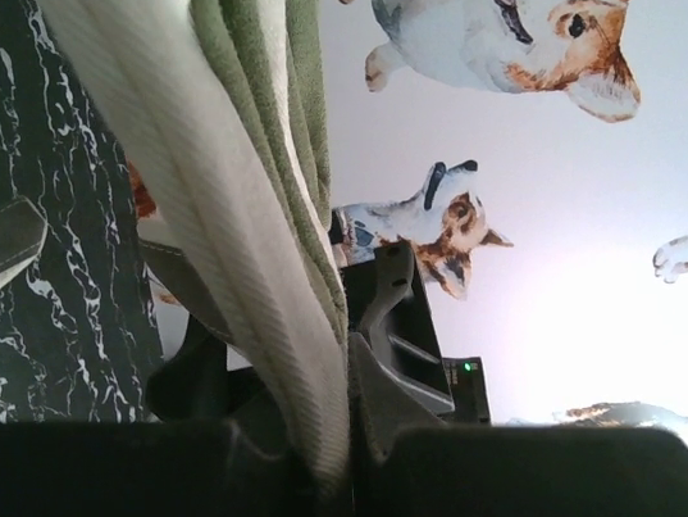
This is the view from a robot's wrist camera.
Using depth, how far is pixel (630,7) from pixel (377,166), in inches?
12.2 inches.
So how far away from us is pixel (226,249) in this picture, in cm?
5.9 centimetres.
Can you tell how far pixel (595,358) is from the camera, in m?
0.657 metres.
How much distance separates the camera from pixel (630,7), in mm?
528 millimetres.
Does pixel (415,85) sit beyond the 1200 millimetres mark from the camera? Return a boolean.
False
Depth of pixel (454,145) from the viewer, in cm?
59.8 centimetres.
